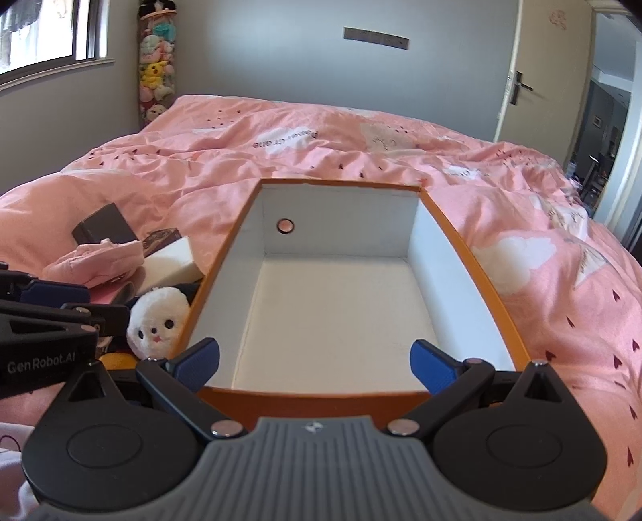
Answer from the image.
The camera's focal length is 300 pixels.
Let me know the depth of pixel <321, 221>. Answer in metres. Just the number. 0.41
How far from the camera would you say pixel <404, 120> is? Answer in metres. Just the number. 1.09
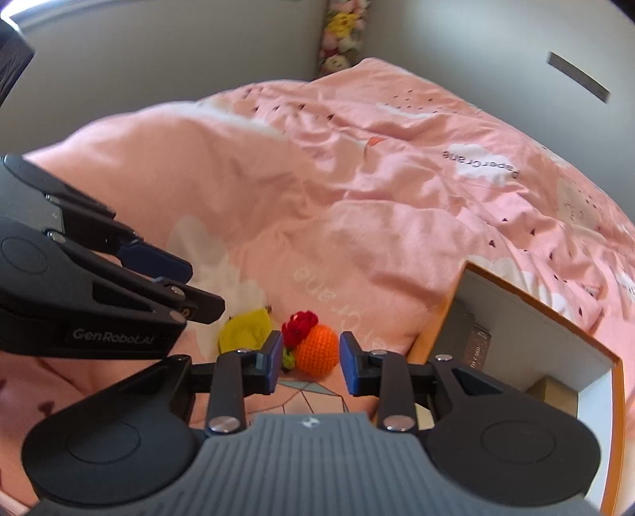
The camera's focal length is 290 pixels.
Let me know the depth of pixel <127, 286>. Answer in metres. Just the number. 0.09
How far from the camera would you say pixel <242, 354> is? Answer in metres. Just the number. 0.10
